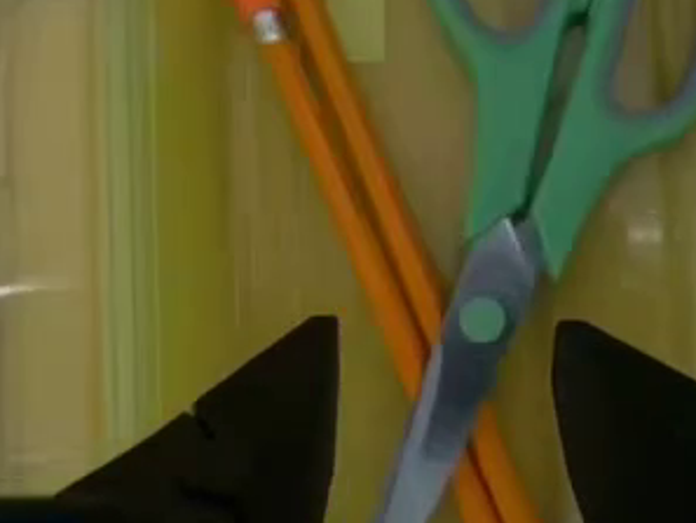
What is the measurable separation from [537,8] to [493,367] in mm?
84

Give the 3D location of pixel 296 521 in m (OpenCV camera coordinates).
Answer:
(-0.005, 0.027, 0.079)

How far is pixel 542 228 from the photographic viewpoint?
0.16 meters

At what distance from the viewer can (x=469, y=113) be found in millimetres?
177

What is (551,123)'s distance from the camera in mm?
167

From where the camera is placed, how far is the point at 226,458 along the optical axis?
67mm

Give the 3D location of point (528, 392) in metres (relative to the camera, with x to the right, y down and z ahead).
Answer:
(0.042, 0.030, 0.174)

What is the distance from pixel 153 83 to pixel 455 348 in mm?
102

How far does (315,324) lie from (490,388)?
0.08m

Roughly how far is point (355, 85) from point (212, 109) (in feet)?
0.12

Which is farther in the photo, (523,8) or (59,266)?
(59,266)

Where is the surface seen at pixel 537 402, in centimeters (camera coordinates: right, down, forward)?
(4.4, 3.2, 17.4)

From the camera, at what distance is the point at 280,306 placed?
0.19 m

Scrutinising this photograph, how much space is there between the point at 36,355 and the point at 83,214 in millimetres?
39

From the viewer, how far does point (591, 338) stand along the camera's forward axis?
0.10 metres

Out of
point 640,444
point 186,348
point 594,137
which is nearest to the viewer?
point 640,444

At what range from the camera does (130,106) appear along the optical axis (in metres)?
0.20

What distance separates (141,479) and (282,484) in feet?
0.05

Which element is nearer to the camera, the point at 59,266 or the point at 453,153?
the point at 453,153

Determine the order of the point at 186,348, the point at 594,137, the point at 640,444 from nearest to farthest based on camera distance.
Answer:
the point at 640,444 → the point at 594,137 → the point at 186,348

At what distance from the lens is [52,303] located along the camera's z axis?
0.20 m

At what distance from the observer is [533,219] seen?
0.16 m
